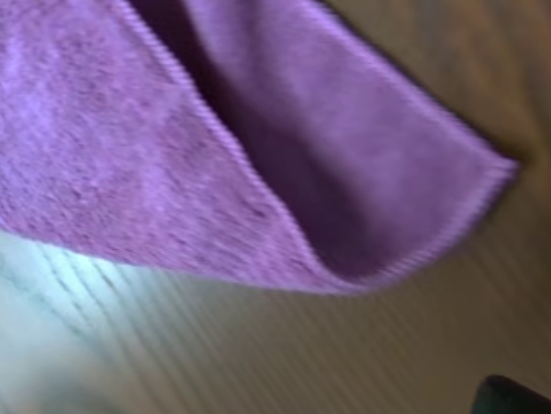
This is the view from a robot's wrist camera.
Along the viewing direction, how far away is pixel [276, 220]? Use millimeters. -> That's 173 mm.
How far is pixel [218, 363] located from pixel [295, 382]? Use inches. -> They're about 1.3 in apart.
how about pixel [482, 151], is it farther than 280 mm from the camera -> No.
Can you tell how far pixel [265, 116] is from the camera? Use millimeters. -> Maybe 191 mm.
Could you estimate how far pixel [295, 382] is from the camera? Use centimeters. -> Roughly 21.5 cm.
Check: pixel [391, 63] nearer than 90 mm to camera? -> No.
